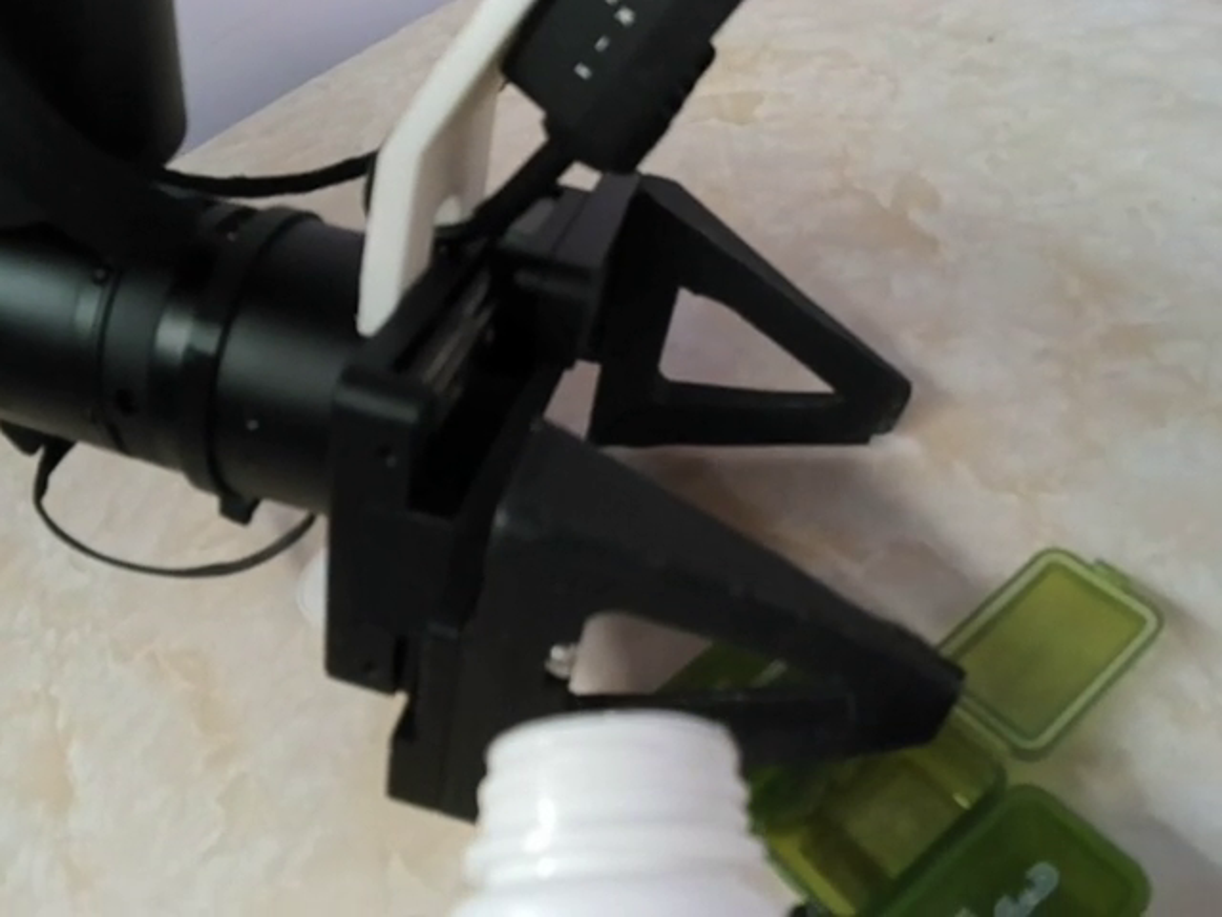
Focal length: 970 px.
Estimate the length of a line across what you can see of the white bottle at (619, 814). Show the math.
Real size ~ 2.5 cm
Edges: (482, 814), (745, 814)
Apparent size = 745 - 482 = 263 px
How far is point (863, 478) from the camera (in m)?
0.23
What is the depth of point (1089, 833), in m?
0.14
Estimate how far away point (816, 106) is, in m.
0.37
